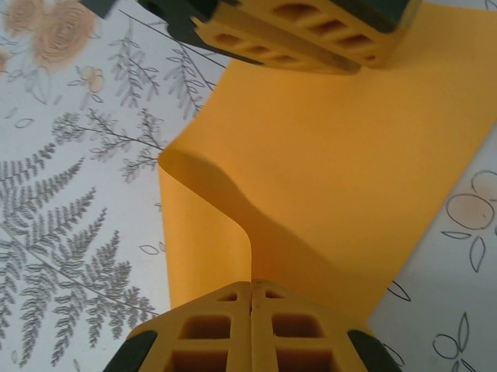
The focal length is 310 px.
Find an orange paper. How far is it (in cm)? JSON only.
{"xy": [306, 181], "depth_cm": 11.1}
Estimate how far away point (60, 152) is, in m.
0.15
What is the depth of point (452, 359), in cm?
8.9
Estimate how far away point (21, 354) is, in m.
0.14
